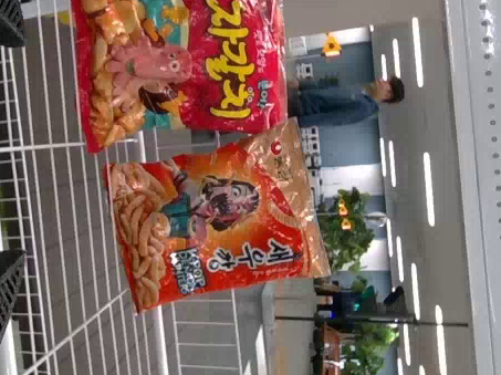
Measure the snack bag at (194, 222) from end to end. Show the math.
Physical size ≈ 20.7 cm
Opposite edges: (117, 239), (310, 197)
Apparent size = √((310 − 117)² + (239 − 197)²) = 198 px
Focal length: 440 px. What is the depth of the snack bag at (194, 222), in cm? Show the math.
Depth = focal length × physical size ÷ apparent size = 440 × 20.7 ÷ 198 = 46.0 cm
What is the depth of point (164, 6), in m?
0.421
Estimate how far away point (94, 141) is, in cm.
41.1
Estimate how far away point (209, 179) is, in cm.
44.1
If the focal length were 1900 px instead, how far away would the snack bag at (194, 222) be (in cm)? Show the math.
Depth = focal length × physical size ÷ apparent size = 1900 × 20.7 ÷ 198 = 198.6 cm
